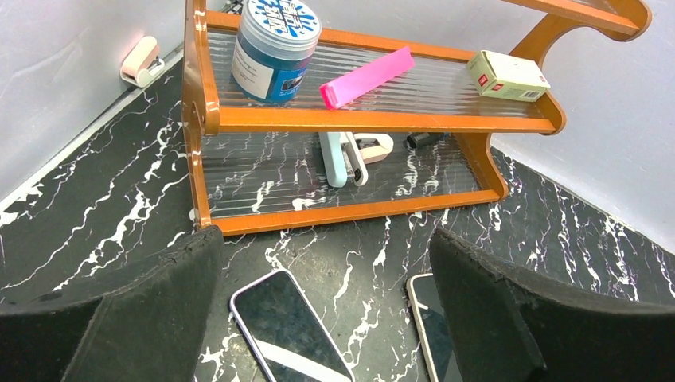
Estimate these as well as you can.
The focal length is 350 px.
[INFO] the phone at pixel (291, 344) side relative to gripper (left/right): Left
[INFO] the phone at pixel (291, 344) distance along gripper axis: 2.9 cm
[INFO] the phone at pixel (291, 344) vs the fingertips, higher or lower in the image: Lower
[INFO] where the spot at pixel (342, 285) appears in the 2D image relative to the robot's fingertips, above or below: Below
